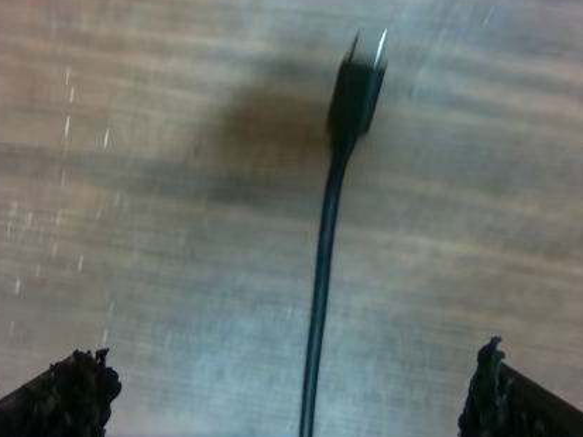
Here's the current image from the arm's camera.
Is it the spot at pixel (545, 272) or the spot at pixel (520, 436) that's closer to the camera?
The spot at pixel (520, 436)
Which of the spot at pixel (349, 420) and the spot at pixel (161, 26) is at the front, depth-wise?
The spot at pixel (161, 26)
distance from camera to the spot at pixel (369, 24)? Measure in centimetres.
About 12.9 cm
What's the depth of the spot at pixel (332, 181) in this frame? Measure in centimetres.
About 14.0 cm
